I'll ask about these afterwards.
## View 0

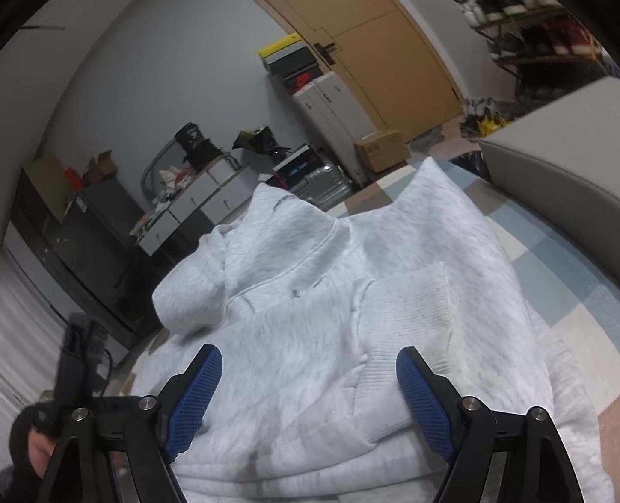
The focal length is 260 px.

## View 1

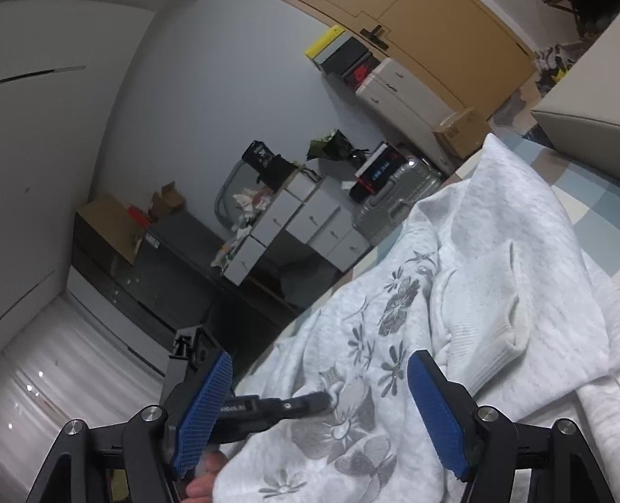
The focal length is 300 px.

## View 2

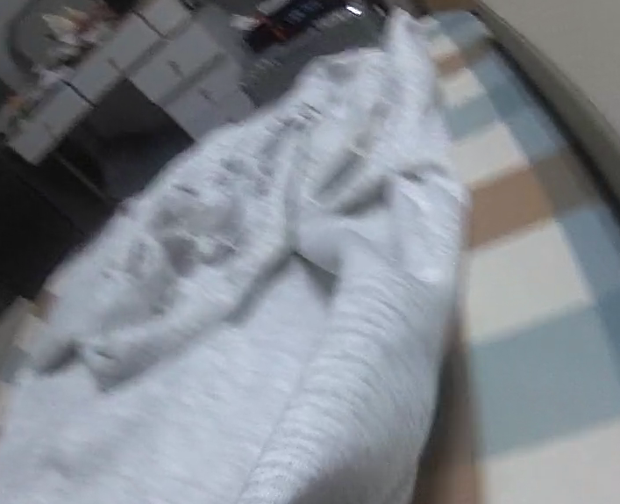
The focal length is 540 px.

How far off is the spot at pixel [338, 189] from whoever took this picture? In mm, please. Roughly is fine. It's roughly 371 millimeters from the lens.
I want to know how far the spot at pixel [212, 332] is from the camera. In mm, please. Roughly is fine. About 351 millimeters.
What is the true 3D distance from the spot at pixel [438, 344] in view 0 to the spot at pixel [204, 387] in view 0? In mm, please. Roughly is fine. Estimated: 110 millimeters.
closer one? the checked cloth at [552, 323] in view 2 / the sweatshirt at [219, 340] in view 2 The checked cloth is in front.
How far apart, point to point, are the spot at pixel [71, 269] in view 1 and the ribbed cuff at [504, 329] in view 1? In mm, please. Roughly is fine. Close to 3629 millimeters.
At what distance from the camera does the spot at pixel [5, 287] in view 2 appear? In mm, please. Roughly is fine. 2449 millimeters, roughly.
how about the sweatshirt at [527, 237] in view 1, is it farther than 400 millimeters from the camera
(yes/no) No
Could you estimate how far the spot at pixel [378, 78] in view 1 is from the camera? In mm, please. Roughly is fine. Approximately 1278 millimeters.
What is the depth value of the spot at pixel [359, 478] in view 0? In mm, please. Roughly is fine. Around 83 millimeters.
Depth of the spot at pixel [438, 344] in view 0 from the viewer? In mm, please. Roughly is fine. Around 116 millimeters.
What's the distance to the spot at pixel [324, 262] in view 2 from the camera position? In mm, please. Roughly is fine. Somewhere near 317 millimeters.
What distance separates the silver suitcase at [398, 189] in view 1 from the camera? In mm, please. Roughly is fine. Estimated at 1299 millimeters.
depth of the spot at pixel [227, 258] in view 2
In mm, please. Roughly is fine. Approximately 389 millimeters.
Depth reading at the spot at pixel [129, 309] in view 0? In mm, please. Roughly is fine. Depth: 1975 millimeters.
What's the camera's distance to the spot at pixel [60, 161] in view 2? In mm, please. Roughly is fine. 2158 millimeters.
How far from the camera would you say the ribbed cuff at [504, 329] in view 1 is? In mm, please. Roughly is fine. Its depth is about 138 millimeters.
